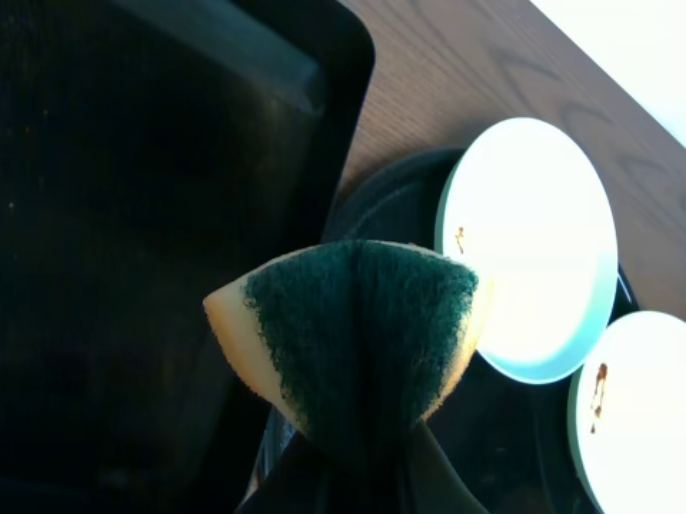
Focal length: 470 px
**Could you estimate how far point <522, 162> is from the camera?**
13.2 in

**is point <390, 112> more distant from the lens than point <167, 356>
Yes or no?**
Yes

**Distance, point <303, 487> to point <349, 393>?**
0.6 in

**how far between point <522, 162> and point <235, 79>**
8.2 in

